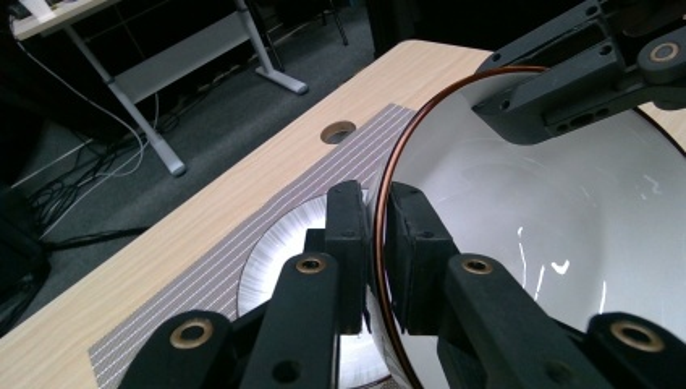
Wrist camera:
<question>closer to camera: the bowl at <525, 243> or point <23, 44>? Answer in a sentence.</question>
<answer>Of point <23, 44> and the bowl at <525, 243>, the one nearer the lens is the bowl at <525, 243>.</answer>
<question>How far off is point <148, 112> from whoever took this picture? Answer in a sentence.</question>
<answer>The range from the camera to point <148, 112> is 1850 millimeters.</answer>
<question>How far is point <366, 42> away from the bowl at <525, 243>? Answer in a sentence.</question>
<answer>The direct distance between point <366, 42> and the bowl at <525, 243> works out to 2190 millimeters.</answer>
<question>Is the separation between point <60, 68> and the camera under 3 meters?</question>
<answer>yes</answer>
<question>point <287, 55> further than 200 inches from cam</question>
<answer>no</answer>
